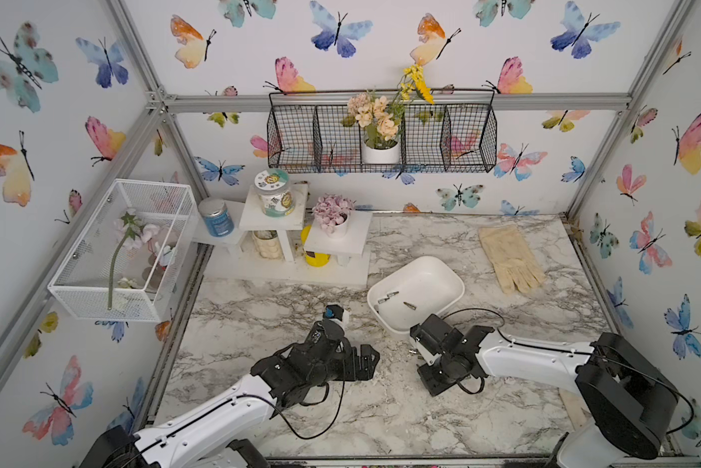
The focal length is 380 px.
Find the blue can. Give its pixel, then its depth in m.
(218, 222), 0.922 m
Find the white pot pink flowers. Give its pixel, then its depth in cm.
(332, 211), 88.6 cm
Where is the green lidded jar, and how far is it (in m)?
(276, 198), 0.866 m
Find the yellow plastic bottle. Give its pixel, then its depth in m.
(315, 260), 1.055 m
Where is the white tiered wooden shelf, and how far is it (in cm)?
(292, 249), 107.0 cm
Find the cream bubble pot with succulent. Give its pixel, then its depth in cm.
(267, 241), 104.7 cm
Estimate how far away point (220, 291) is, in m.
1.060
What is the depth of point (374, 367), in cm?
75.8
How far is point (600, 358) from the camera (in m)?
0.503
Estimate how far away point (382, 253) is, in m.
1.142
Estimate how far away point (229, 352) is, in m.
0.933
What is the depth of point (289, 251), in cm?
106.5
